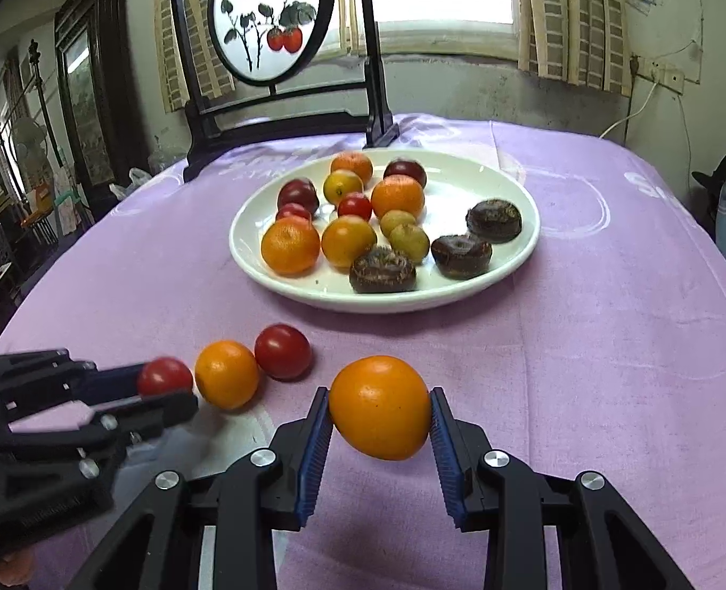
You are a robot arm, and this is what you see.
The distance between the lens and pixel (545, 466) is 4.8 in.
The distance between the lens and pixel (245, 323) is 8.6 in.
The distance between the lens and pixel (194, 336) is 8.5 in.
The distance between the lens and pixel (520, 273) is 8.6 in.
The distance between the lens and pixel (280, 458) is 3.1 in.
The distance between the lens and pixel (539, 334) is 7.0 in.
